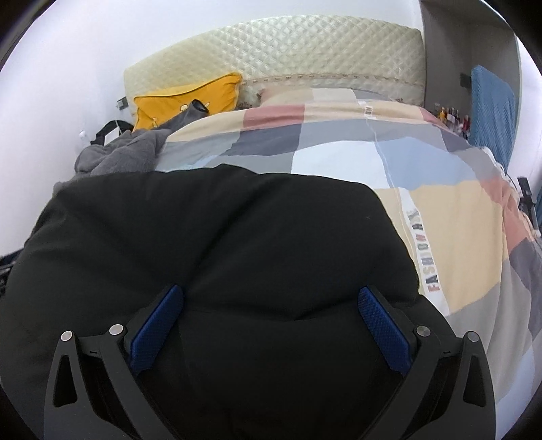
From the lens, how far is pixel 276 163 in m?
0.40

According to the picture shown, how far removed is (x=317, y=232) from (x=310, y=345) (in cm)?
6.4

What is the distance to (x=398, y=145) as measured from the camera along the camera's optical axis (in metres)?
0.37

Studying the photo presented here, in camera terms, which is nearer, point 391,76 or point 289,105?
point 289,105

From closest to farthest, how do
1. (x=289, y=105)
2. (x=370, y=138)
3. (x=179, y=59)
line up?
(x=370, y=138) < (x=289, y=105) < (x=179, y=59)

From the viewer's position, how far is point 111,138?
1.00 meters

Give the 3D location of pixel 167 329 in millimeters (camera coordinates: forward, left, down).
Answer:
(90, 53, 54)

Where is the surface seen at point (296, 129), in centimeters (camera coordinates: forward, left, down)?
(49.9, -7.1, -25.2)

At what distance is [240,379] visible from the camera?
0.08 m

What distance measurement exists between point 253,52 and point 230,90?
25.1 centimetres

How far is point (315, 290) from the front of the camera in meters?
0.11

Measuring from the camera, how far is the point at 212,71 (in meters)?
0.81

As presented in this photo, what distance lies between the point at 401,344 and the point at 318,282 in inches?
2.24

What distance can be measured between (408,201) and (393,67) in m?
0.91

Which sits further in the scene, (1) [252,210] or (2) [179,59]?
(2) [179,59]

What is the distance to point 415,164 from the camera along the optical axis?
1.077ft

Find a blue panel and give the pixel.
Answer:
(491, 112)

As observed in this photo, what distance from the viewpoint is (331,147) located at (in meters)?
0.41
